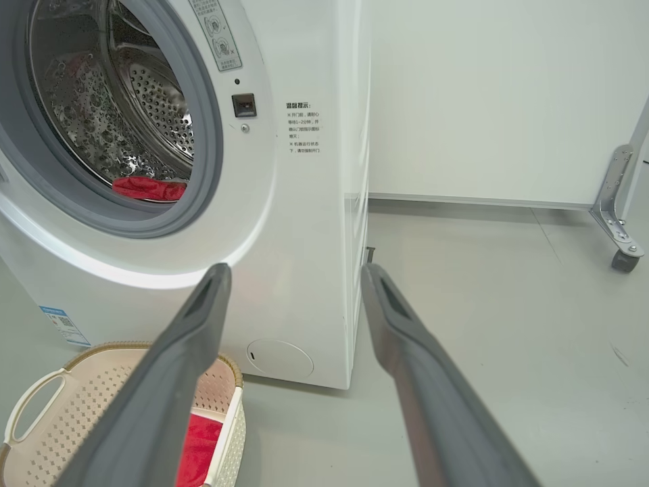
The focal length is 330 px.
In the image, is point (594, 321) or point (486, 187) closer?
point (594, 321)

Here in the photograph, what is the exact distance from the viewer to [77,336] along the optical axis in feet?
1.858

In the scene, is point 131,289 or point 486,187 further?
point 486,187

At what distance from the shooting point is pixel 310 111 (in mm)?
277

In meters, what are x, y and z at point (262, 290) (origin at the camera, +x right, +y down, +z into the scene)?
(-0.078, 0.059, 0.412)

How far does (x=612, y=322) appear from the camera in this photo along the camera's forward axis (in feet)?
2.189

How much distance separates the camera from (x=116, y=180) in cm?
46.2

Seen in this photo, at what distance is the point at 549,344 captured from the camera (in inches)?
24.84

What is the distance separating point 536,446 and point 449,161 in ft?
1.996

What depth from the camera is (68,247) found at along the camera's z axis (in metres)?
0.446

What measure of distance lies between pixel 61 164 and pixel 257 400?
18.43 inches

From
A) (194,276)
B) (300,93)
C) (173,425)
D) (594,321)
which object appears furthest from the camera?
(594,321)

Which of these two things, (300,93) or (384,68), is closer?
(300,93)

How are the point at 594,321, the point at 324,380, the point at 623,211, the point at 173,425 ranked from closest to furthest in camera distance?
the point at 173,425, the point at 324,380, the point at 594,321, the point at 623,211

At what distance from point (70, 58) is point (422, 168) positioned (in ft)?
2.595

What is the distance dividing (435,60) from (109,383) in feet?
2.840

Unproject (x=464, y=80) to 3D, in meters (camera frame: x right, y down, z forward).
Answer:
(0.294, -0.346, 0.740)

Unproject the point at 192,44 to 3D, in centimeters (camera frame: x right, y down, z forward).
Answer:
(-11.4, -17.4, 27.3)

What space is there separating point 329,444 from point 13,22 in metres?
0.668

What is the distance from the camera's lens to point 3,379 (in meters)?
0.557

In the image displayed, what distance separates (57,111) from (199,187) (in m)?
0.315

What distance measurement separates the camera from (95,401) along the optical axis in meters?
0.464

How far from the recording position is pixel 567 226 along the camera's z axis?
916mm
